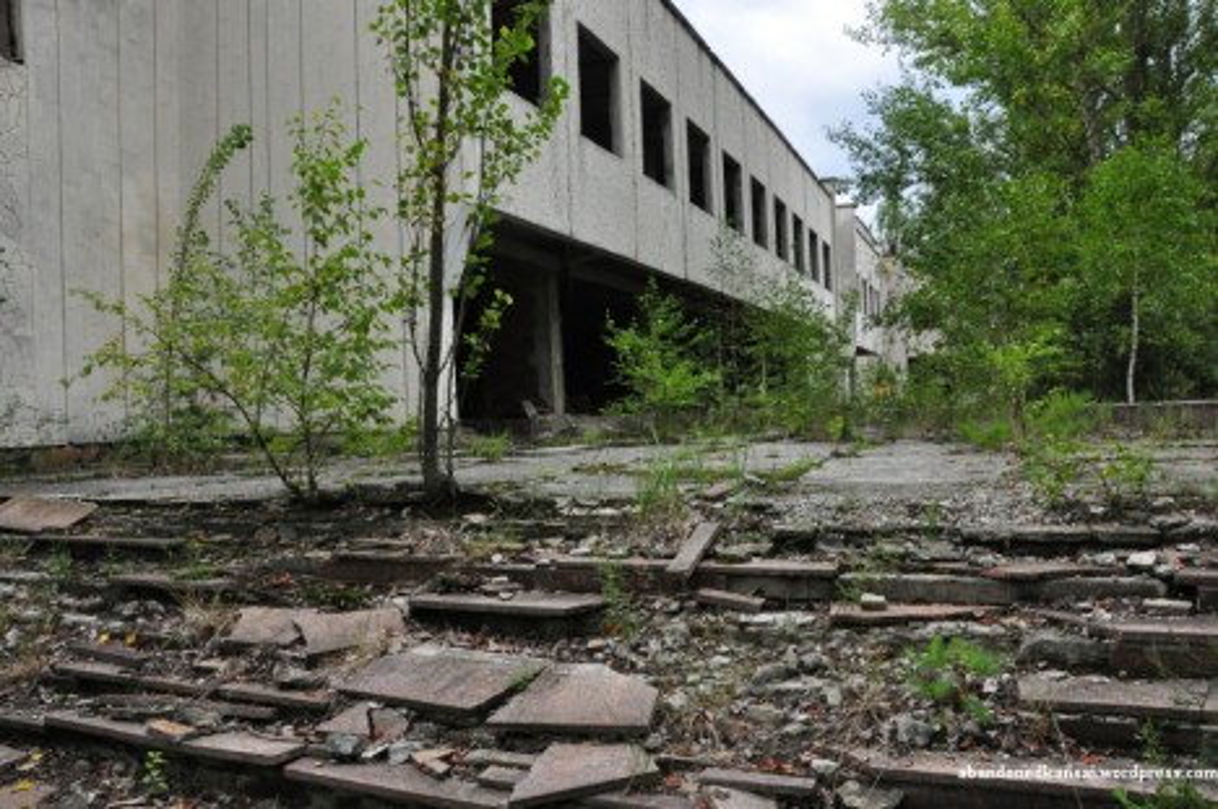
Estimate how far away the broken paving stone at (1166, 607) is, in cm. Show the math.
Edges: (1140, 604), (1193, 608)
Real size ≈ 13.1 cm
Size in pixels = √((1193 − 1140)² + (608 − 604)²) = 53 px
Focal length ≈ 930 px
Distance from the camera = focal length × real size / size in pixels = 930 × 13.1 / 53 = 229.9 cm
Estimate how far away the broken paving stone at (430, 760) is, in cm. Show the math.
Edges: (410, 759), (453, 759)
Real size ≈ 9.7 cm
Size in pixels = 453 − 410 = 43 px
Distance from the camera = focal length × real size / size in pixels = 930 × 9.7 / 43 = 209.8 cm
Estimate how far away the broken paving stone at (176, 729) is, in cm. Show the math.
Edges: (147, 721), (198, 735)
Real size ≈ 13.5 cm
Size in pixels = √((198 − 147)² + (735 − 721)²) = 53 px
Distance from the camera = focal length × real size / size in pixels = 930 × 13.5 / 53 = 236.9 cm
